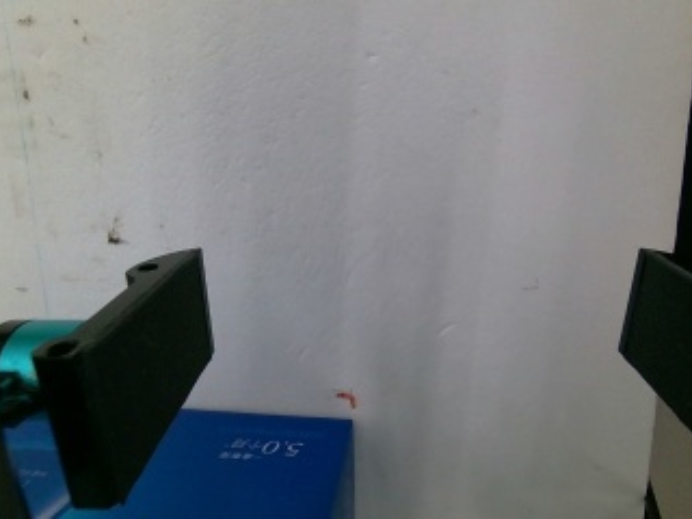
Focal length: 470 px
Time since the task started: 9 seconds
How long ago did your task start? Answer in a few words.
9 seconds ago

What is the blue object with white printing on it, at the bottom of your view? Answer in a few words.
A box

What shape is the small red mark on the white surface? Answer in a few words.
Like a small corner or hook

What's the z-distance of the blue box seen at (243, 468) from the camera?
~7.7 inches

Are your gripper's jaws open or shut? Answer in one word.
Open

